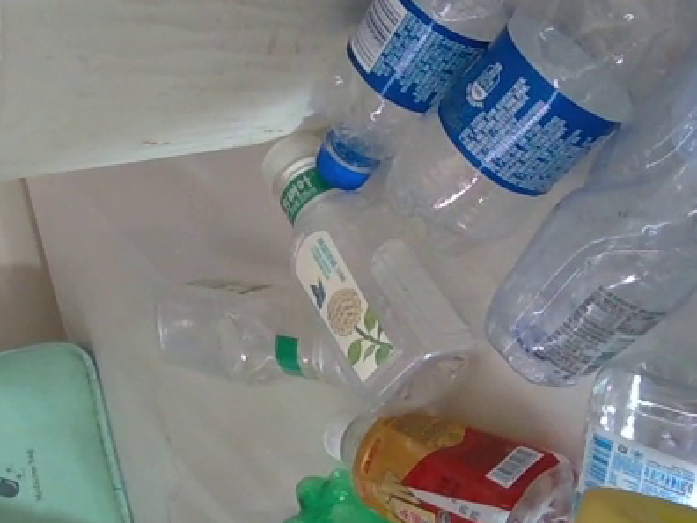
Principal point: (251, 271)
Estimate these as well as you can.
From the gripper's fingertips, what is the position of the barcode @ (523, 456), in inches? Axes: x right, y down, z forward.
(4.5, 1.8, 7.9)
If the gripper had to move its fingertip point to the blue-capped bottle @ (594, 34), what x, y, z displacement in inches along the camera axes (x right, y down, z forward) would that be?
(4.4, -4.4, 5.3)
